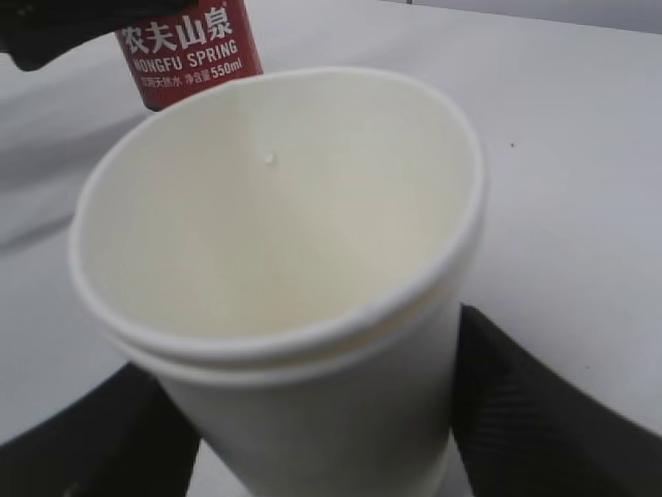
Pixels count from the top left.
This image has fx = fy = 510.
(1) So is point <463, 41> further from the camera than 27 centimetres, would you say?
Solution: Yes
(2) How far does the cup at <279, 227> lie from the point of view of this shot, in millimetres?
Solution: Approximately 133 millimetres
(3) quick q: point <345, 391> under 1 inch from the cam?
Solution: No
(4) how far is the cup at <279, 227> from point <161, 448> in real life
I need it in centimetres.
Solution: Approximately 6.1 centimetres
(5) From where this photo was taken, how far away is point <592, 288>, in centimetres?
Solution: Approximately 17.3 centimetres
